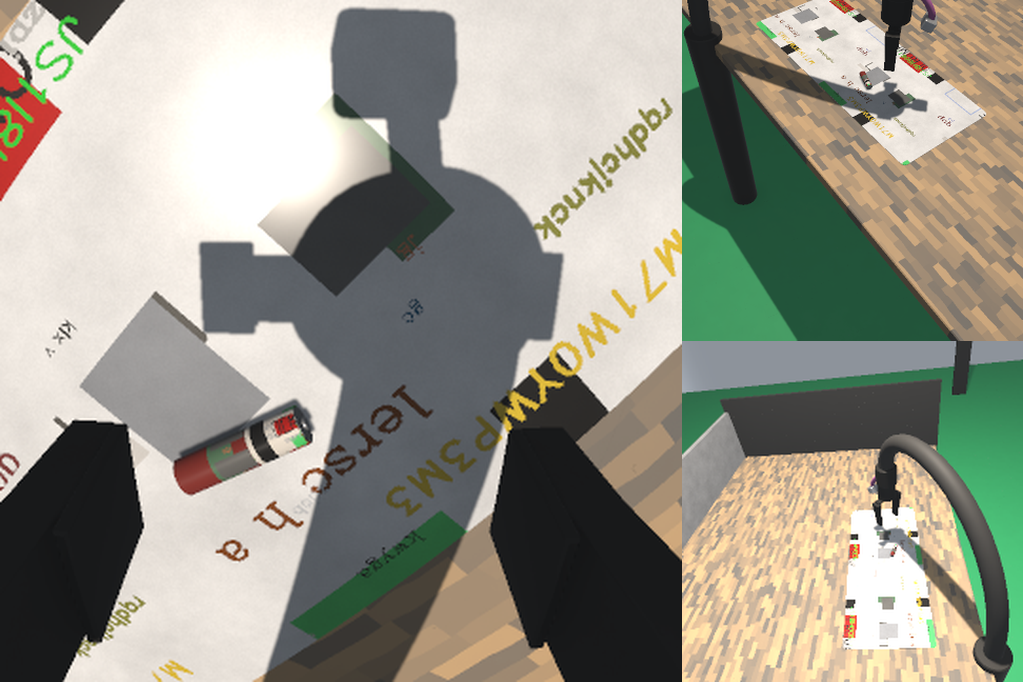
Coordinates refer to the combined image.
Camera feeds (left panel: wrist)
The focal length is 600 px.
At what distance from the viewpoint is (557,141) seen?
0.581 ft

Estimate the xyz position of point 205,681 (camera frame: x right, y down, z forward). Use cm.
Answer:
(-6.7, 17.1, 26.4)

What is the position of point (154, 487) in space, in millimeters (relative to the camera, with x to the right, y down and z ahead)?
(-72, 57, 221)

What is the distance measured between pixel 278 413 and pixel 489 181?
0.104m

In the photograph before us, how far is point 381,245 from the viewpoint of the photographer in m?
0.189

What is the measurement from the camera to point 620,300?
0.196m

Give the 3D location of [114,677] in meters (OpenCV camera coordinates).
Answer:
(-0.117, 0.175, 0.266)

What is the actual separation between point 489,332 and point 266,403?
81 millimetres

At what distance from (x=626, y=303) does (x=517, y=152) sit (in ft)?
0.220

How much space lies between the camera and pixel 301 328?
19.9 cm

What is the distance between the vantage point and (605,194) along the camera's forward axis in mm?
183

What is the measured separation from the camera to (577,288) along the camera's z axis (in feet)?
0.639

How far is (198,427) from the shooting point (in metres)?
0.211

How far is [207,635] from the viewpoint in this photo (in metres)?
0.251

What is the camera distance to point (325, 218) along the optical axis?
0.609 feet
